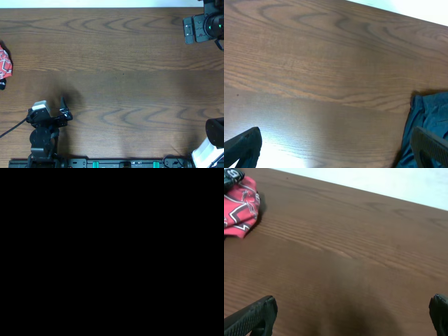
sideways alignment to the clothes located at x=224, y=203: 25.3 centimetres to the left
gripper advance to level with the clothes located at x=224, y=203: 24.8 centimetres
